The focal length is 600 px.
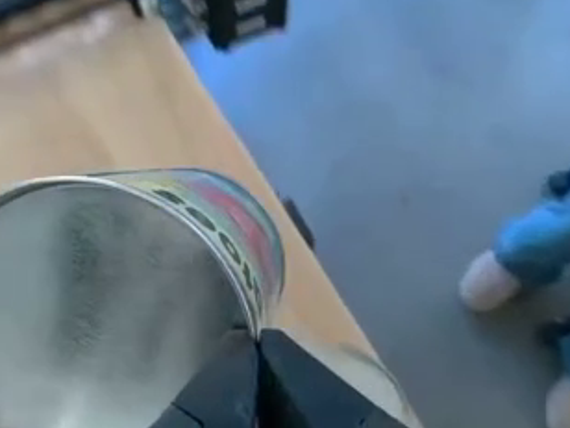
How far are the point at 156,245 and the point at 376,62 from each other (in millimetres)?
1720

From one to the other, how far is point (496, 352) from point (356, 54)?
2.946 feet

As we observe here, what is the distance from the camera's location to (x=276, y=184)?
1563 millimetres

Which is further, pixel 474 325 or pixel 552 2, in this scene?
pixel 552 2

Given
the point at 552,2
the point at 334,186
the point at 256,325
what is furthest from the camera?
the point at 552,2

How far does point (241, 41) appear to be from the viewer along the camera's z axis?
2.988 feet

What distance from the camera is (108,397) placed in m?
0.120

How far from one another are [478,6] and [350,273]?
941 millimetres

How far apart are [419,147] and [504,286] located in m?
0.444

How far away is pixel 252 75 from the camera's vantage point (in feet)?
5.677

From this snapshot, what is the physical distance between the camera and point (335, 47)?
1.787 metres

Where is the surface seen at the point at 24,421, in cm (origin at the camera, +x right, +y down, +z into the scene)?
(-5.4, 4.3, 11.5)

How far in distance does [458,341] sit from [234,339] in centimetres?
135.9

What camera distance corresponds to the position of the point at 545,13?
1.859 m

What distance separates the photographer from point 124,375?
121 millimetres

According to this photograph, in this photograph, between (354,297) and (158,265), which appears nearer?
(158,265)

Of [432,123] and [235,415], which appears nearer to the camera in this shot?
[235,415]

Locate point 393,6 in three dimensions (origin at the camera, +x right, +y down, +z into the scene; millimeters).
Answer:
(307, -607, 1868)

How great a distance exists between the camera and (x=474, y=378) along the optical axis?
4.377ft

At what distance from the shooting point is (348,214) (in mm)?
1526

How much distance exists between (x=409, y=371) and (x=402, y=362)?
25 millimetres

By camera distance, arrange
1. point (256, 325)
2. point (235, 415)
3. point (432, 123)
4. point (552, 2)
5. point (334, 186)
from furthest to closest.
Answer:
1. point (552, 2)
2. point (432, 123)
3. point (334, 186)
4. point (256, 325)
5. point (235, 415)

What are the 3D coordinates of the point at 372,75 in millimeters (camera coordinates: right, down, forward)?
(233, -381, 1741)
